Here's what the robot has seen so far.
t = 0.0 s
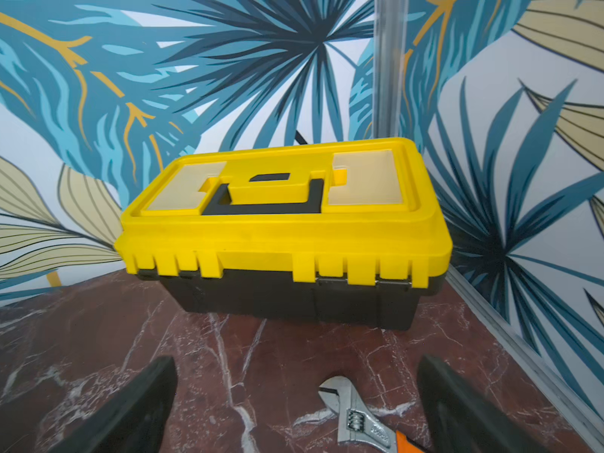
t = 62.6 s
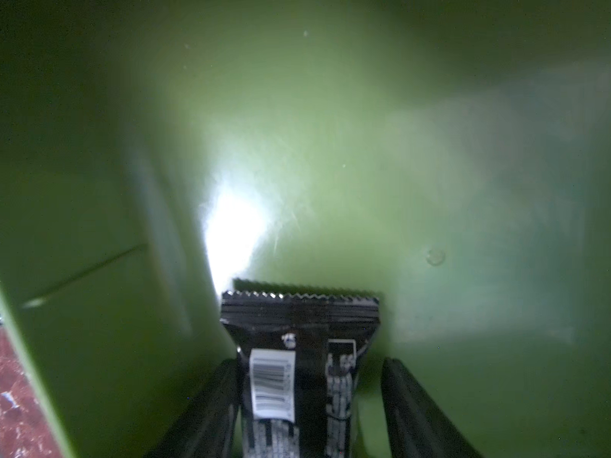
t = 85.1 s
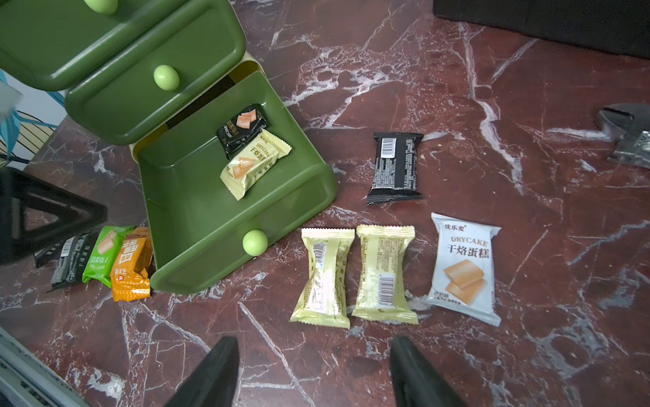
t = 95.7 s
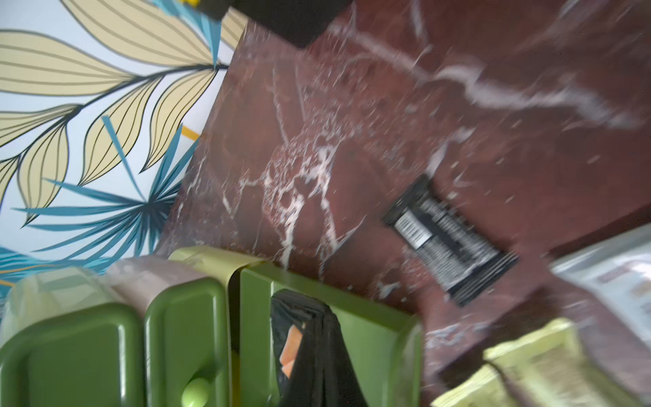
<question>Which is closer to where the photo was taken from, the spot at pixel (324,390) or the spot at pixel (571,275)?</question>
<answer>spot at pixel (324,390)</answer>
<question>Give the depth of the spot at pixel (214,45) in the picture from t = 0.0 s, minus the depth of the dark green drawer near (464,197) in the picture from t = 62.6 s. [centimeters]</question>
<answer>27.7</answer>
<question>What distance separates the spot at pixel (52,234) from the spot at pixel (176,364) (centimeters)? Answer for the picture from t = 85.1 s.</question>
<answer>15.9</answer>
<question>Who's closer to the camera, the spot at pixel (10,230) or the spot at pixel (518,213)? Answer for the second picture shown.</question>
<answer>spot at pixel (10,230)</answer>
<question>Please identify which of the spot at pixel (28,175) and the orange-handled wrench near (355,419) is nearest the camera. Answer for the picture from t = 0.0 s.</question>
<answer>orange-handled wrench near (355,419)</answer>
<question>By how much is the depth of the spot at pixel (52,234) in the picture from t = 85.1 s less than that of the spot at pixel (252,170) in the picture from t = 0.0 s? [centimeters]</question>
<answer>11.9</answer>
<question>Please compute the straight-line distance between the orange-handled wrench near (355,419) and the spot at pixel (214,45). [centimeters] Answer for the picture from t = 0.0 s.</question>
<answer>47.3</answer>
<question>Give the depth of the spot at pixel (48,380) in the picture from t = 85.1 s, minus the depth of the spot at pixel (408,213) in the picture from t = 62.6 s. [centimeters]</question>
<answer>19.6</answer>
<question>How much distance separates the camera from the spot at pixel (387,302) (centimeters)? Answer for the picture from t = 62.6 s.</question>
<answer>9.2</answer>
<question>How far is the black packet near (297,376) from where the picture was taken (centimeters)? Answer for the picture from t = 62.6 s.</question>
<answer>8.2</answer>
